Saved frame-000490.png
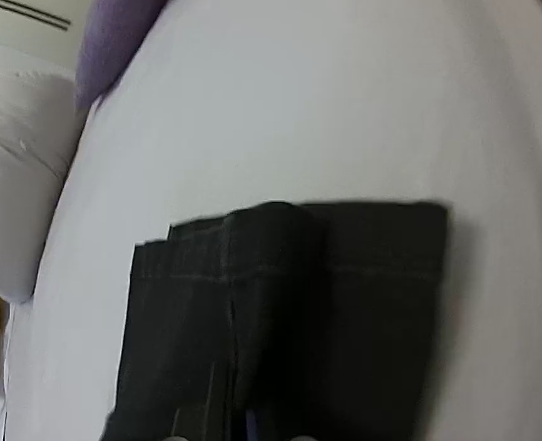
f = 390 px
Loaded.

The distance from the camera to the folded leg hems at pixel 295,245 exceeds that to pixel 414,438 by 29 mm.
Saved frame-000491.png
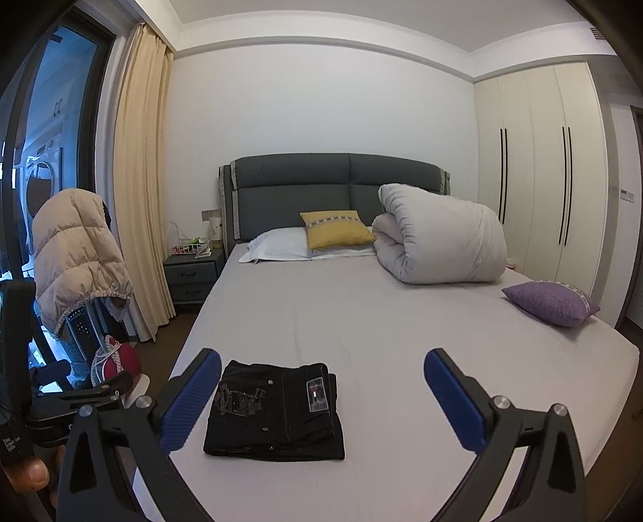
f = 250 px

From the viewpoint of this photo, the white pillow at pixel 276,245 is 1442 mm away.
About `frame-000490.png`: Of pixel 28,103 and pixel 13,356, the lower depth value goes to pixel 28,103.
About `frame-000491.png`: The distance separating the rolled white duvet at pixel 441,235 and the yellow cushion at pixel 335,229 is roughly 659 mm.
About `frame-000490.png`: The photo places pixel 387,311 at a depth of 103 mm.
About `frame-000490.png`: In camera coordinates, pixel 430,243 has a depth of 100 mm.
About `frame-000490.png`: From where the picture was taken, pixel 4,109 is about 746 mm away.
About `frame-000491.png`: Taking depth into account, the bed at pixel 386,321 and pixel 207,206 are 1593 mm apart.
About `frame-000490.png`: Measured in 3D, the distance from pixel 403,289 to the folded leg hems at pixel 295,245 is 35 mm.
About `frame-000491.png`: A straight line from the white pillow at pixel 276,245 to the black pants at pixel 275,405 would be 1132 mm long.
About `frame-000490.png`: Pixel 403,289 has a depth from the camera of 102 mm.
